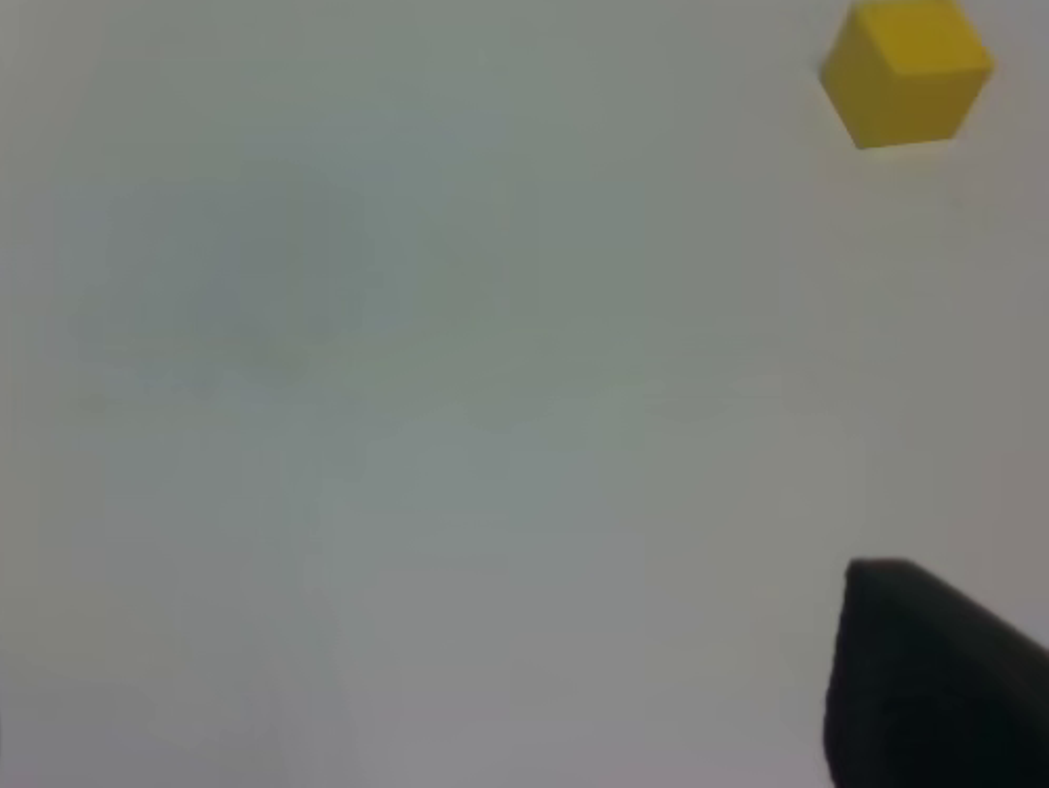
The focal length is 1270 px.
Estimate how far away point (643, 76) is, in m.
0.506
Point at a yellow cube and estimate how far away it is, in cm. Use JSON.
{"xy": [902, 70], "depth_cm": 45.9}
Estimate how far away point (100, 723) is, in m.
0.351
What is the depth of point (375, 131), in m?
0.483
